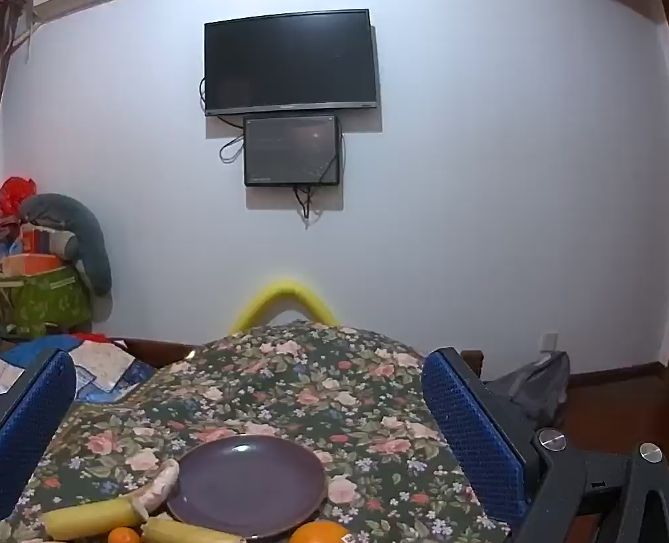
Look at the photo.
Which is farther away in this picture, the spot at pixel column 348, row 488 or the spot at pixel column 96, row 396? -> the spot at pixel column 96, row 396
From this vantage point, how far off is the spot at pixel column 387, row 164 (m)? No need to be exact. -> 1.7 meters
How far away does the spot at pixel column 145, row 199 sit from the point where this was shot (m)? No need to be exact. -> 1.7 meters
I want to know how far the spot at pixel column 584, row 158 is from the camera. Measure in m. No need to be exact. -> 1.6 meters
Distance of the spot at pixel column 353, row 236 from the lens (m)? No need to be exact. -> 1.7 meters
